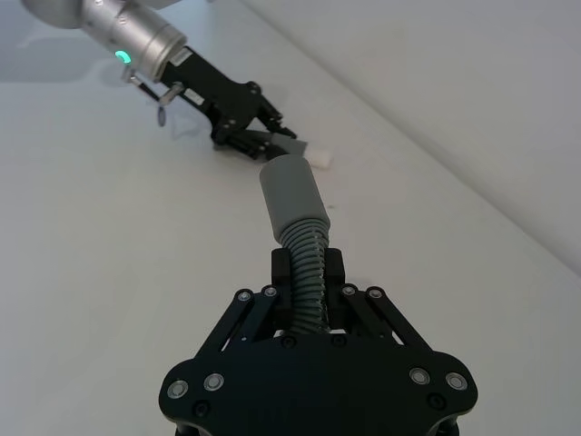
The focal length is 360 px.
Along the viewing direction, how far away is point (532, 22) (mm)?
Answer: 296 mm
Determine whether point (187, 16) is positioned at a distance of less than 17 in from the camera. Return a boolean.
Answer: false
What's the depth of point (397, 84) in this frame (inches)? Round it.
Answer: 18 in
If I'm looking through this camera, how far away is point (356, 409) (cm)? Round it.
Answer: 9 cm
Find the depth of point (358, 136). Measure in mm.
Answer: 433 mm
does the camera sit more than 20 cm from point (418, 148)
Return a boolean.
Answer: true
